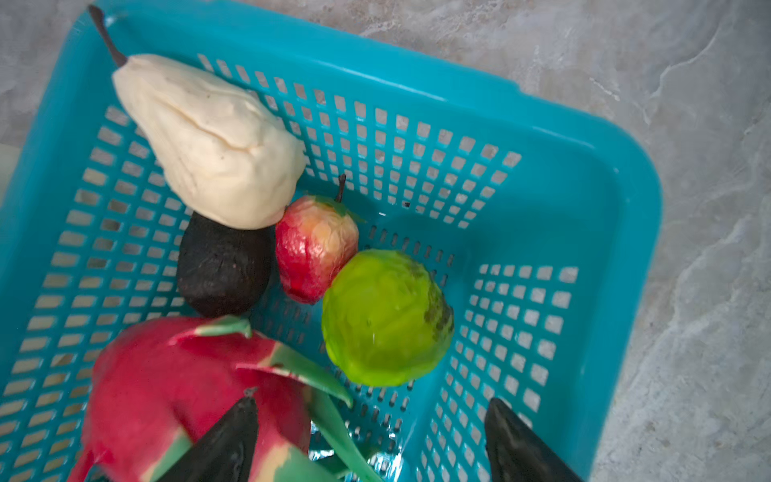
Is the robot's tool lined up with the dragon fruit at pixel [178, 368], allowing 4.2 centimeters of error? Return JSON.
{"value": false}

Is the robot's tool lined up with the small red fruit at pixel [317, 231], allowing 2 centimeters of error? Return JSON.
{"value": false}

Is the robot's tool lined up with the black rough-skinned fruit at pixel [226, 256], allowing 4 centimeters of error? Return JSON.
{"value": false}

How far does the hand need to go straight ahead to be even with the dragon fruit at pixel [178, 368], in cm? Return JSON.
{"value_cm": 3.2}

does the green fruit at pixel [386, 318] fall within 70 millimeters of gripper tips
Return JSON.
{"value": true}

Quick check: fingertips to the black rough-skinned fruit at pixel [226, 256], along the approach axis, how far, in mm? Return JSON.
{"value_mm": 85}

